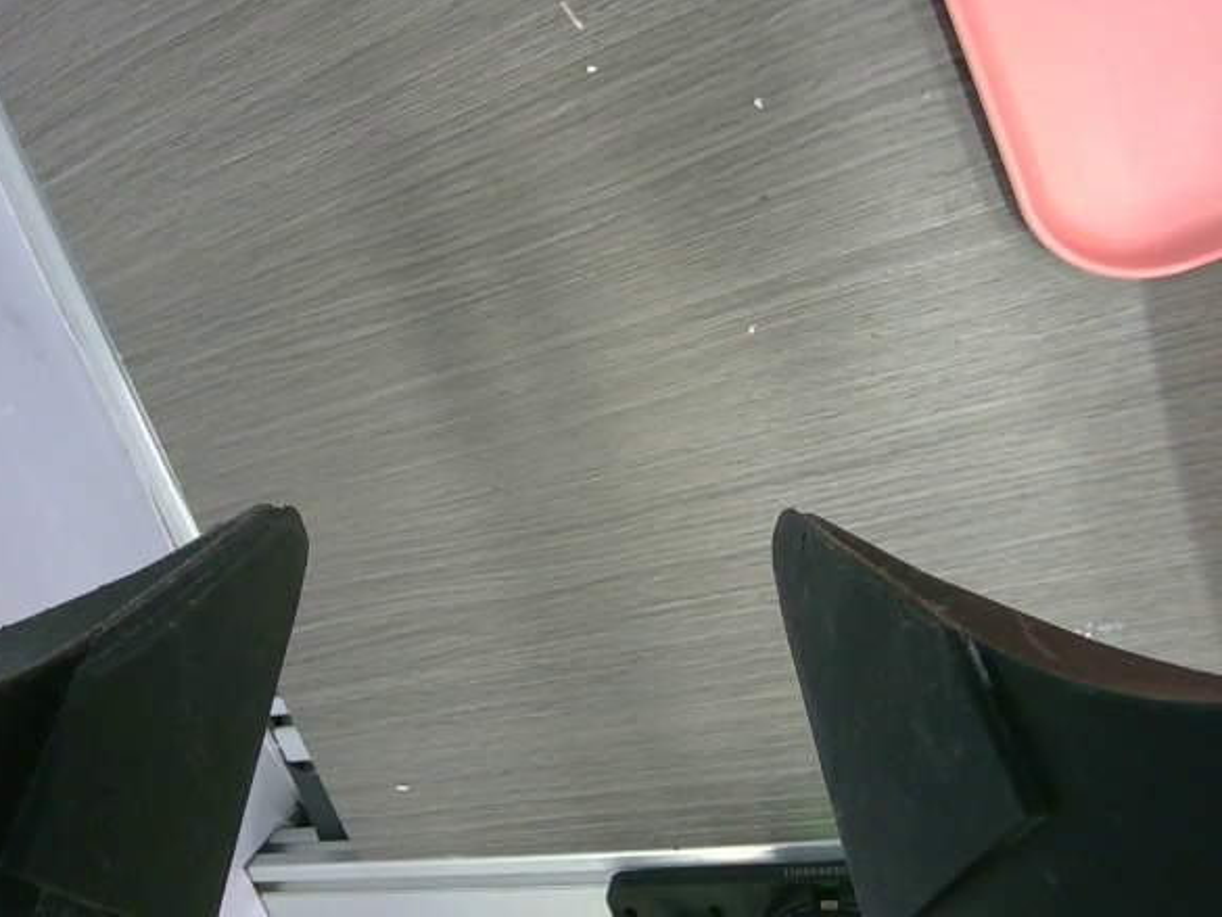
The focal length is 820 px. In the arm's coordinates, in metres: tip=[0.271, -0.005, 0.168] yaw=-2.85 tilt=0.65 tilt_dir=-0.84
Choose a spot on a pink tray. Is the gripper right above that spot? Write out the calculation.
Pink tray: pixel (1085, 13)
Spot straight below the gripper: (674, 349)
Gap right in the image ≈ 0.110 m
Gap up in the image ≈ 0.104 m
Image right, in the arm's axes = (cos(yaw), sin(yaw)) = (cos(-2.85), sin(-2.85)) = (-0.958, -0.287)
Image up, in the arm's axes = (-sin(yaw), cos(yaw)) = (0.287, -0.958)
Move = gap right × image right + gap up × image up = 0.110 × (-0.958, -0.287) + 0.104 × (0.287, -0.958) = (-0.076, -0.131) m
Target = tip + move = (0.271, -0.005) + (-0.076, -0.131) = (0.195, -0.136) m
Distance to move = √((-0.076)² + (-0.131)²) = 0.151 m
Lined up (within 0.02 m)? 0.151 ≥ 0.02, so no
